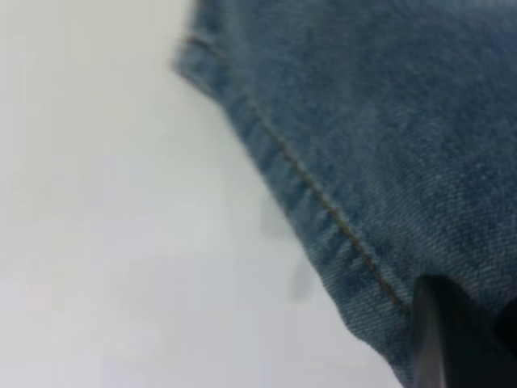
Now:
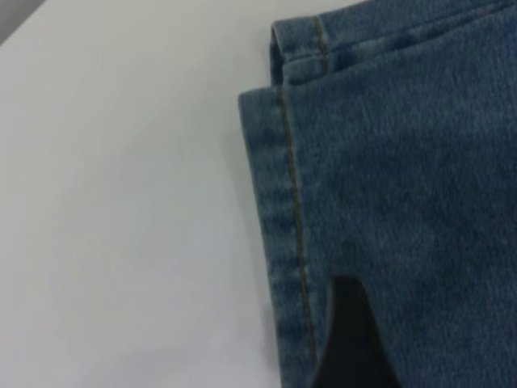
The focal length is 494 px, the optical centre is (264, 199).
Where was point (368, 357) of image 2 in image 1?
on the gripper
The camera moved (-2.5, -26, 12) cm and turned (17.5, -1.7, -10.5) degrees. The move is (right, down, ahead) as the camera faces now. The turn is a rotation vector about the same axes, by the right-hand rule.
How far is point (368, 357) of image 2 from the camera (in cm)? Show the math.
Match in image 1: it moves with the camera, so can't triangulate
Depth by eye ≈ 8.9 cm
